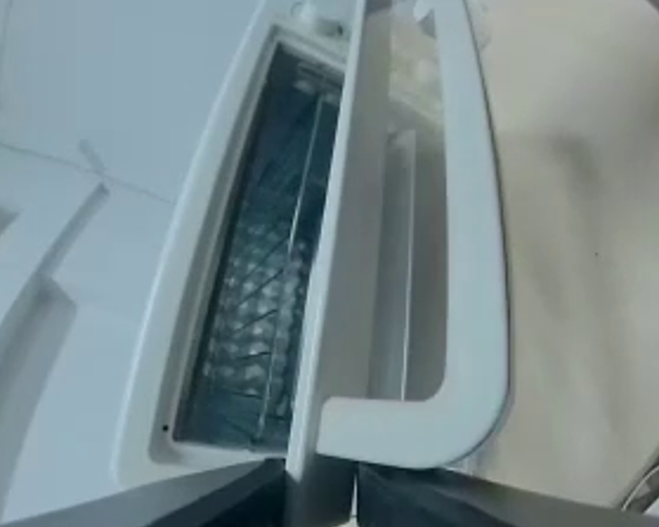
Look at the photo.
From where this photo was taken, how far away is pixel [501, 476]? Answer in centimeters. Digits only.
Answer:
24.5
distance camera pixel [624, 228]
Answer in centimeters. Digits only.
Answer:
22.8
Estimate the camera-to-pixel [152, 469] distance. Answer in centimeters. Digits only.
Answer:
14.4
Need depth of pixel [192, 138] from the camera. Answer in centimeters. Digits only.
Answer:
159.2
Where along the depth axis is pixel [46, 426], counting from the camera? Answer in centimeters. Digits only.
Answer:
80.1
